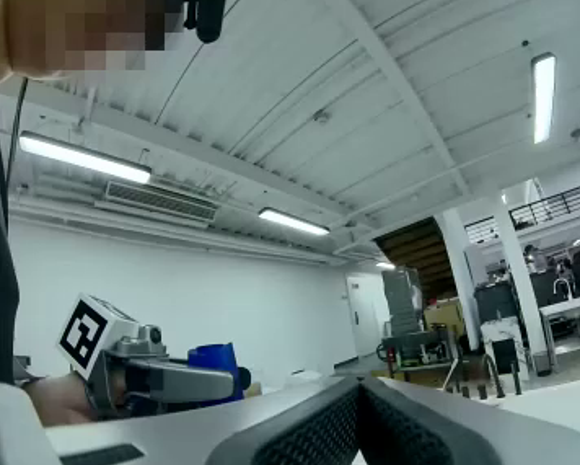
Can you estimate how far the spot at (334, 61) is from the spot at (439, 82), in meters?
0.906 meters.
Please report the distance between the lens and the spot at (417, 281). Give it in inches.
156.5 inches.
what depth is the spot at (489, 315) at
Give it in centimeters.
268.7 centimeters.
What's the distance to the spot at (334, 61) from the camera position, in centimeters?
163.3 centimeters.
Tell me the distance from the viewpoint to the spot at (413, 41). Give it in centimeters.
140.3 centimeters.
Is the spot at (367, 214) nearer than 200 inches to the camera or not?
Yes.
